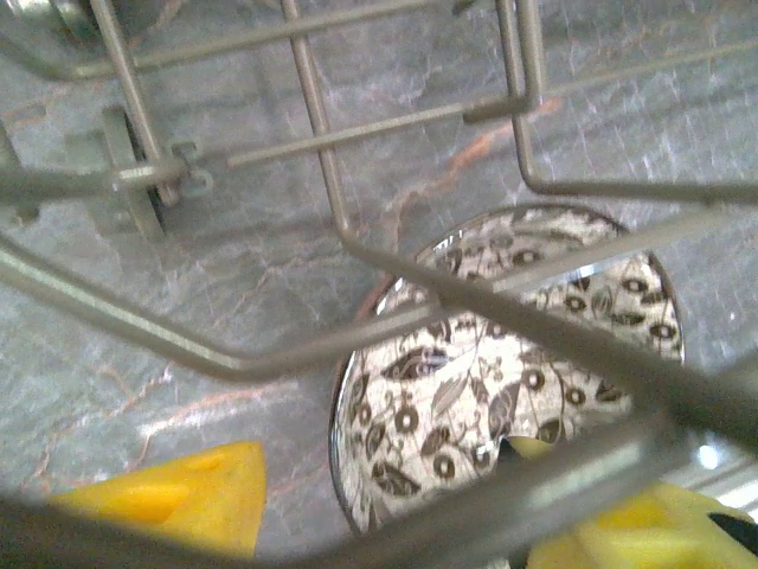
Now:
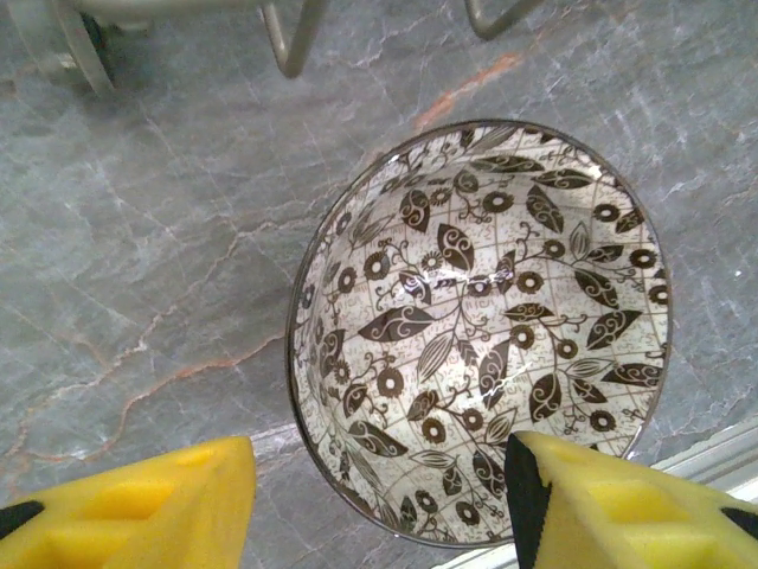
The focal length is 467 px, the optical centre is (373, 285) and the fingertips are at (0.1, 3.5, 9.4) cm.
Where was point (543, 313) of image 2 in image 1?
[555, 359]
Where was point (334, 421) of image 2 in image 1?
[360, 470]
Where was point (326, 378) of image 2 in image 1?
[353, 425]
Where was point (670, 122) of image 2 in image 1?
[693, 171]
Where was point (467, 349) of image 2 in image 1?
[479, 387]
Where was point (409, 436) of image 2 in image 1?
[421, 473]
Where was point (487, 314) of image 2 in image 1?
[501, 356]
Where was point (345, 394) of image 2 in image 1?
[367, 436]
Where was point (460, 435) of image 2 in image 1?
[467, 472]
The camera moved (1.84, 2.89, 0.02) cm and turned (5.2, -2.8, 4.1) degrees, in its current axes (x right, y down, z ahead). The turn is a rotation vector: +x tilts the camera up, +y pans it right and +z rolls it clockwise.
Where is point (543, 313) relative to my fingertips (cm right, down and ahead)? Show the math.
Match in image 1: (555, 359)
Lens distortion: small
Without the rotation = (555, 359) rotated by (-5.2, 2.8, -4.1) degrees = (592, 391)
Parallax in y = 391 − 313 = 78 px
Pixels from centre = 391 − 285 = 106 px
Depth = (focal length × move down − pixels from centre × move ahead) / parallax = (467 × 2.89 − 106 × 0.02) / 78 = (1349.63 − 2.12) / 78 = 1347.51 / 78 = 17.3 cm
Right of the camera = (x − centre x) × depth / focal length = (543 − 373) × 17.3 / 467 = 6.3 cm
Down from the camera = (y − centre y) × depth / focal length = (313 − 285) × 17.3 / 467 = 1.0 cm
From the fingertips = (right, down, depth) − fingertips = (6.3, 1.0, 17.3) − (0.1, 3.5, 9.4) = (6.2, -2.5, 7.9) cm
If I closed now, would that point be between the fingertips? no
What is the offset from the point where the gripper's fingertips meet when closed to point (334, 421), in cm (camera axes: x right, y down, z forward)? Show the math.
Match in image 1: (360, 470)
Lens distortion: small
Without the rotation = (360, 470) rotated by (-5.2, 2.8, -4.1) degrees = (398, 521)
Parallax in y = 521 − 421 = 100 px
Pixels from centre = 521 − 285 = 236 px
Depth = (focal length × move down − pixels from centre × move ahead) / parallax = (467 × 2.89 − 236 × 0.02) / 100 = (1349.63 − 4.72) / 100 = 1344.91 / 100 = 13.4 cm
Right of the camera = (x − centre x) × depth / focal length = (334 − 373) × 13.4 / 467 = -1.1 cm
Down from the camera = (y − centre y) × depth / focal length = (421 − 285) × 13.4 / 467 = 3.9 cm
From the fingertips = (right, down, depth) − fingertips = (-1.1, 3.9, 13.4) − (0.1, 3.5, 9.4) = (-1.2, 0.4, 4.0) cm
If I closed now, would that point be between the fingertips? no
